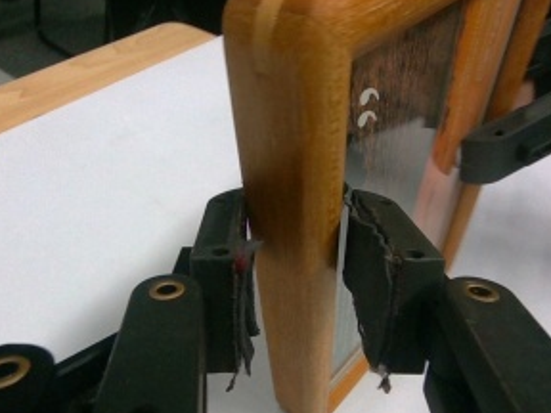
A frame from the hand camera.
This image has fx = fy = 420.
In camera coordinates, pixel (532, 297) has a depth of twenty-six centimetres.
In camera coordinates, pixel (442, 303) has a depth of seven centimetres.
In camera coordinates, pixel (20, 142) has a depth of twenty-eight centimetres.
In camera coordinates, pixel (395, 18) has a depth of eight centimetres.
